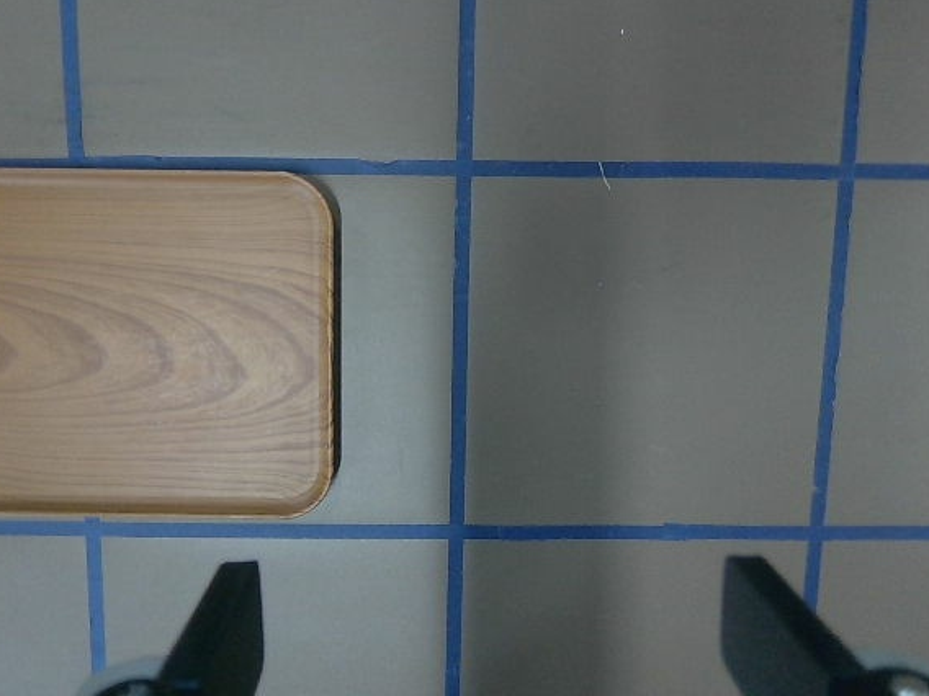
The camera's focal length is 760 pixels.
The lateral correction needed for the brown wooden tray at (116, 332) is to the left.
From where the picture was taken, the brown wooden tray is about 48.8 centimeters away.
